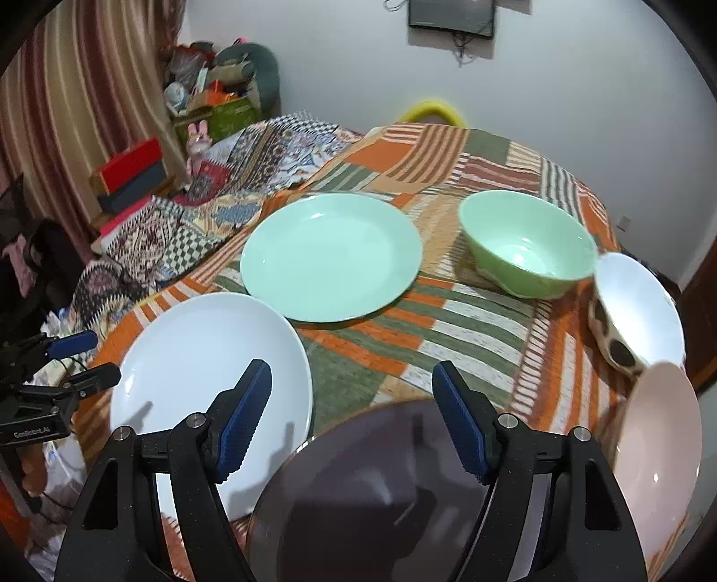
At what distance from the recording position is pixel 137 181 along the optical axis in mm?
696

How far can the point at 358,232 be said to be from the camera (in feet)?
0.994

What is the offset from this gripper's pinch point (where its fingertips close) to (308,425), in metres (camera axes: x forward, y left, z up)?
(0.028, 0.027, -0.042)

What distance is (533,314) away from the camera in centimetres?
19.8

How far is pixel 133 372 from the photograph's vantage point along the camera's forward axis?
0.637 feet

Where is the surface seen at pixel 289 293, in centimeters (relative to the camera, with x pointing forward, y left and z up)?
(24.9, 5.5, 0.4)

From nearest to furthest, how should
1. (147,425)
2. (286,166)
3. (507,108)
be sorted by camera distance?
(147,425) < (286,166) < (507,108)

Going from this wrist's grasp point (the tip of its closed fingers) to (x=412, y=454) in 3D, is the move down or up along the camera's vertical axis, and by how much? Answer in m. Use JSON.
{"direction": "down", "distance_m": 0.051}

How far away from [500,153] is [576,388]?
0.580 m

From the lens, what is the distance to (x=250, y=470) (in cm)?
14.6

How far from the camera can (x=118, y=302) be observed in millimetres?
434

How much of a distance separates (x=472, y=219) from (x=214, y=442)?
263mm

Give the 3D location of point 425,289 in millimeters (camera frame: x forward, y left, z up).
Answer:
(240, -67, 7)

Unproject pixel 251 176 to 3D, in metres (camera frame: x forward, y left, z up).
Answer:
(0.764, 0.306, 0.377)

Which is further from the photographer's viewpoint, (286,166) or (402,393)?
(286,166)

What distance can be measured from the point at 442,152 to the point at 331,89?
1077mm

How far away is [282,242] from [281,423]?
19.8 centimetres

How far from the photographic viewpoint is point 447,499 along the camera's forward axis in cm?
12.0

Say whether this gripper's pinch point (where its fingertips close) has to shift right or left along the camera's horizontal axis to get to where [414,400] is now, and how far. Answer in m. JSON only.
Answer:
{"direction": "right", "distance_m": 0.037}

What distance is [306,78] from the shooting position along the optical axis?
1.190m

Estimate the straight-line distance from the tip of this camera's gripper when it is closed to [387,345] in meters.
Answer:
0.078

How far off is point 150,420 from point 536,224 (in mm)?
423

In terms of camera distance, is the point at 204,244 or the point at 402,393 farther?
the point at 204,244

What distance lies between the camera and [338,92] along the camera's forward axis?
121.5 centimetres

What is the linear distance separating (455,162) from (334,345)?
0.539 metres

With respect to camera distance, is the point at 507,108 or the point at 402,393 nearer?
the point at 402,393

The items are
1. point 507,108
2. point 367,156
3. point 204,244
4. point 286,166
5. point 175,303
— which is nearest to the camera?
point 175,303
